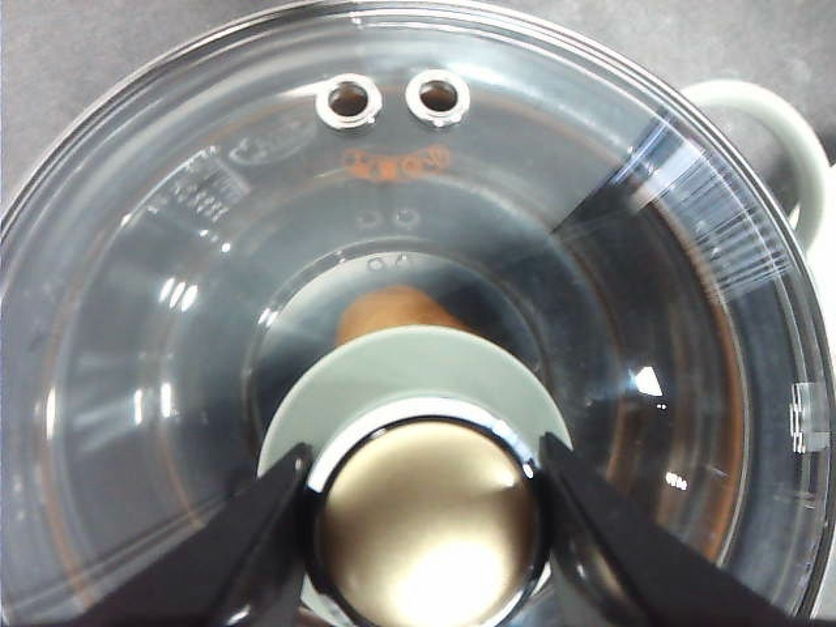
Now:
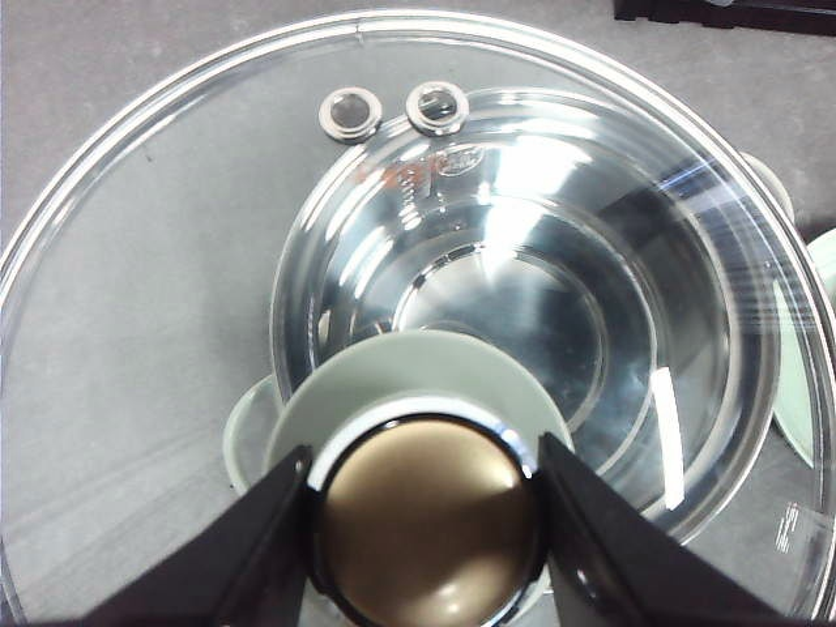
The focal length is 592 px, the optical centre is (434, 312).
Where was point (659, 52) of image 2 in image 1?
out of view
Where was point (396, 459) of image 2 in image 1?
moved
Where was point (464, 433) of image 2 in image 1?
moved
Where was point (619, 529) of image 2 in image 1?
on the gripper
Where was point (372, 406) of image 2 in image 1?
moved
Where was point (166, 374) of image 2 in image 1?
out of view
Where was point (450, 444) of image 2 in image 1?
moved
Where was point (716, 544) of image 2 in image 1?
hidden
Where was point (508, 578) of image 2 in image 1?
moved
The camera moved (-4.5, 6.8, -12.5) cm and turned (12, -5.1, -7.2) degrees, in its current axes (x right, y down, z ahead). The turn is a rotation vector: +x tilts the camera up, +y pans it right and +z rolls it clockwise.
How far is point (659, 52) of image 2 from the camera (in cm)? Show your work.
In image 1: out of view, so can't triangulate
Estimated depth ≈ 47.4 cm
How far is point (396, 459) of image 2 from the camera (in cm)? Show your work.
In image 1: it moved, so can't triangulate
Estimated depth ≈ 10.6 cm
